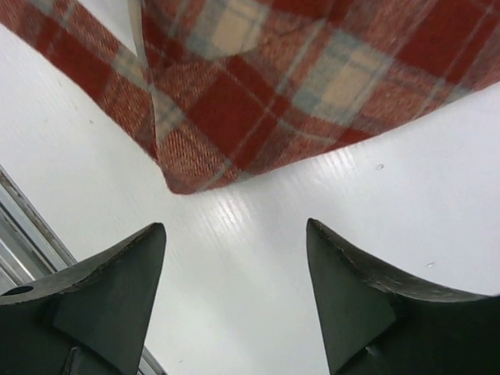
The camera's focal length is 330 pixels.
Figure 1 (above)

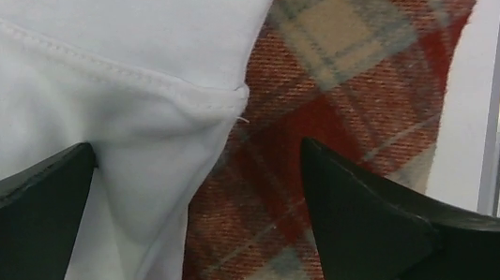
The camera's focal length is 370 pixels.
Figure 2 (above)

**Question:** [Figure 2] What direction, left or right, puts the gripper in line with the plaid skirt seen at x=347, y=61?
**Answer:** Right.

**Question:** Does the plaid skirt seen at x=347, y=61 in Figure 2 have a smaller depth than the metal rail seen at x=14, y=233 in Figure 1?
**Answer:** Yes.

